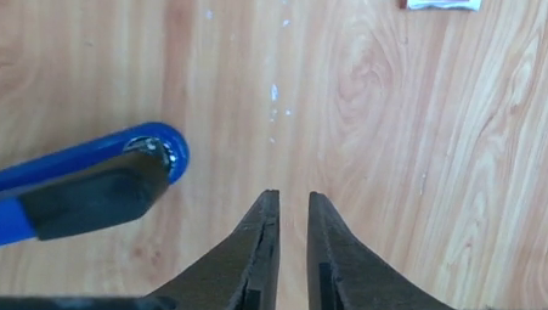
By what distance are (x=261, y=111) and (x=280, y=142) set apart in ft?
0.07

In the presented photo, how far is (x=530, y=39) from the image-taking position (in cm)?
28.1

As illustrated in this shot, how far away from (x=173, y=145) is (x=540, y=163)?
0.699 ft

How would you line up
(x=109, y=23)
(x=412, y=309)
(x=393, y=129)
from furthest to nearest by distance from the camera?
(x=393, y=129)
(x=109, y=23)
(x=412, y=309)

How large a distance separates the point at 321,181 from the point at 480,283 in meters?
0.12

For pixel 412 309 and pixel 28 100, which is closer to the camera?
pixel 412 309

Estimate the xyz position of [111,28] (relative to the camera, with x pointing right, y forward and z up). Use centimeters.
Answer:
(-8.5, 27.7, 6.6)

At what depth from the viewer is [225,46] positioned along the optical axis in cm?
28.1

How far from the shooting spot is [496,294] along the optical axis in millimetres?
332

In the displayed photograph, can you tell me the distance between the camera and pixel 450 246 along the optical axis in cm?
32.0

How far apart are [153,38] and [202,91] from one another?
0.04 meters

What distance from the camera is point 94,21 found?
27.5cm

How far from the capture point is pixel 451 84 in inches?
11.36

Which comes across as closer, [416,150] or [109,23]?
[109,23]

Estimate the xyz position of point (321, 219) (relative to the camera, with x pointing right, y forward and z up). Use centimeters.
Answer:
(1.1, 11.8, -1.4)

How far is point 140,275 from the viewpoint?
32.2cm

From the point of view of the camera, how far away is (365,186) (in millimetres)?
307

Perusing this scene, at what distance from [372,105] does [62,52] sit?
16.9 cm

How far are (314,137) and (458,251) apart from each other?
0.12 meters

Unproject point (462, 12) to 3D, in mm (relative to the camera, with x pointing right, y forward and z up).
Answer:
(102, 276, 77)

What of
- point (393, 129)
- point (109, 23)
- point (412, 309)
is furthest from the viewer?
point (393, 129)

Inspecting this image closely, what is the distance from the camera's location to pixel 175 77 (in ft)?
0.94
